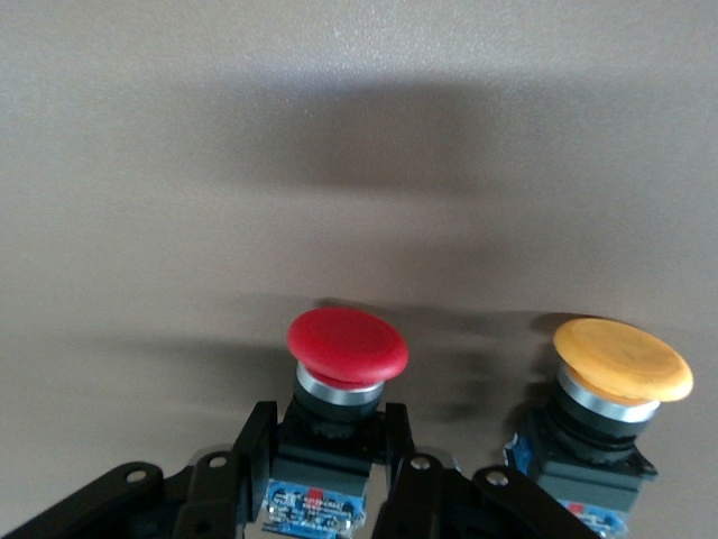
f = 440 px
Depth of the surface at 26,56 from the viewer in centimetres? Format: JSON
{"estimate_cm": 14.1}
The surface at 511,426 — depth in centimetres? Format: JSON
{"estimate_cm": 17.3}
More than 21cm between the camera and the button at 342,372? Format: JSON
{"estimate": false}
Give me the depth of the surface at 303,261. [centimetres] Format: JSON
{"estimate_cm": 15.7}
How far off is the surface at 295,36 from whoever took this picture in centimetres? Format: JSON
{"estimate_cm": 13.1}
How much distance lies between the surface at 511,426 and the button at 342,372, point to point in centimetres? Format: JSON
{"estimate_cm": 8.4}
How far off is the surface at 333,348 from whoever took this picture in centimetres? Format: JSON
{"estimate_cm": 13.6}
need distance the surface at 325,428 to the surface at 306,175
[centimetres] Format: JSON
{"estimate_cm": 8.4}
